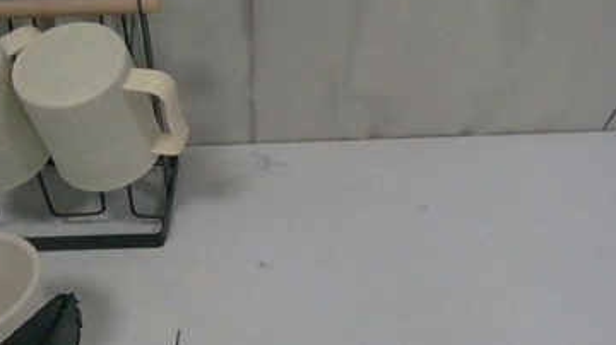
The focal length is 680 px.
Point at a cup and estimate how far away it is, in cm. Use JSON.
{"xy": [86, 98], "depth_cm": 41.8}
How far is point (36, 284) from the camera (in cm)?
36.1
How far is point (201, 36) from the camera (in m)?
0.573
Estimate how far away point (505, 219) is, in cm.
53.8
